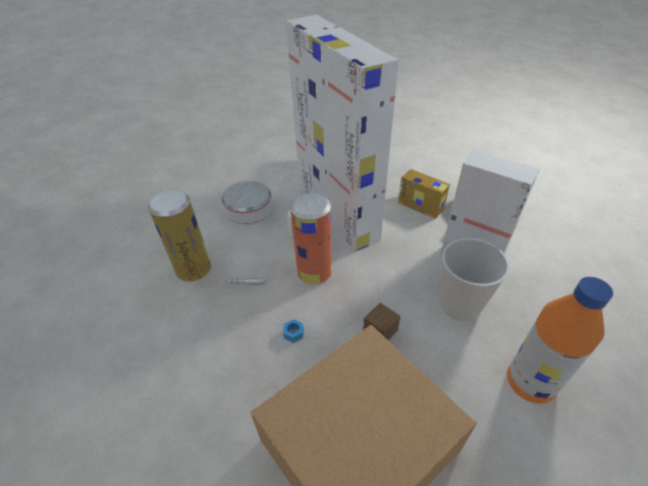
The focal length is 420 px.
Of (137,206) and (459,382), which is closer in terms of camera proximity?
(459,382)

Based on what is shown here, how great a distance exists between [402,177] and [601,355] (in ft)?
1.30

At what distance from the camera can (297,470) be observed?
0.36 m

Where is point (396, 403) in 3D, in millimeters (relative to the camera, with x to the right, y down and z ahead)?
(73, 160, 402)

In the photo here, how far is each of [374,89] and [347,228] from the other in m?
0.23

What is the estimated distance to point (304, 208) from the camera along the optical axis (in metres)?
0.54

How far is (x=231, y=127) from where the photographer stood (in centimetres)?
96.6

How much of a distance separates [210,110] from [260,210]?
0.44 m

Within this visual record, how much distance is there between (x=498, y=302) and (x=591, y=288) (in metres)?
0.22

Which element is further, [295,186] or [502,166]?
[295,186]

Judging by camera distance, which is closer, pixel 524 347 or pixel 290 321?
pixel 524 347

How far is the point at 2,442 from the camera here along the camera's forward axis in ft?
1.52

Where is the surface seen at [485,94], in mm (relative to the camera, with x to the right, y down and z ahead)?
(416, -381, 1071)

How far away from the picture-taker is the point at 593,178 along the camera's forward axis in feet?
2.62

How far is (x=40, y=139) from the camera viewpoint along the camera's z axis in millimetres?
944

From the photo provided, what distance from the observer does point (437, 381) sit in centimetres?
49.9

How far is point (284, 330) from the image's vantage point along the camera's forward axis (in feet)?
1.79
